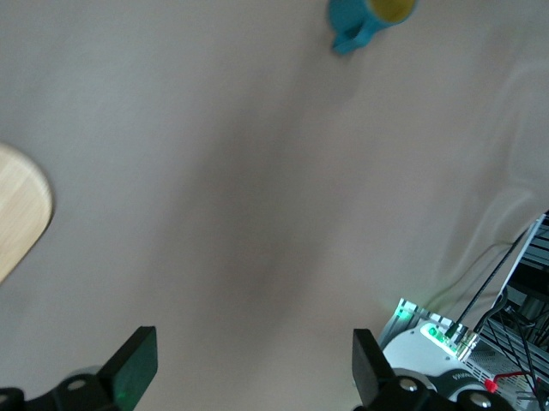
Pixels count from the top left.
[request] Side offset from my fingertips to the cup at (355, 19)? Reply in plain English.
[reply] The lateral shift required before the jaws line up with the cup at (355, 19) is 11.0 centimeters right.
[request] As seen by the hand camera, should the hand move up or down to line up on the cup at (355, 19)? Reply in plain English.
[reply] In the gripper's camera frame, the direction toward the cup at (355, 19) is up.
